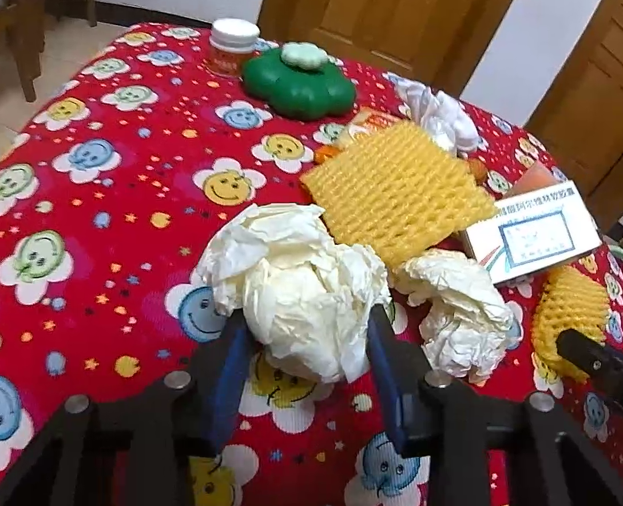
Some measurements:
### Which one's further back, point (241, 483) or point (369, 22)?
point (369, 22)

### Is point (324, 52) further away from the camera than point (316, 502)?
Yep.

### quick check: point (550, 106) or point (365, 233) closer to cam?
point (365, 233)

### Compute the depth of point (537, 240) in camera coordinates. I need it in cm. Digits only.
17.7

